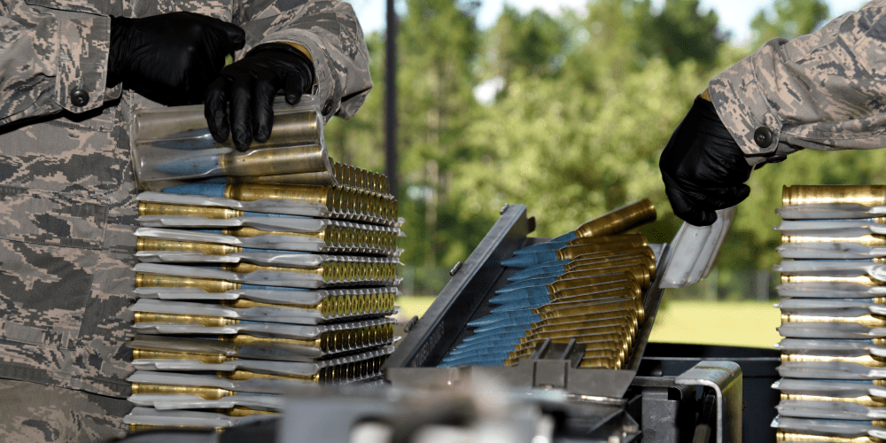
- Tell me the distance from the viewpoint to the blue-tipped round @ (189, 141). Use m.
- 0.954 meters
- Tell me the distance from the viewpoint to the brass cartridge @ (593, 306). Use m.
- 0.975 meters
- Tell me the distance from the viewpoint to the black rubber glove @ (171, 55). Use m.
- 0.988 meters
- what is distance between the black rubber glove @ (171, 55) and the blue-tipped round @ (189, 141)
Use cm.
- 9.2 centimeters
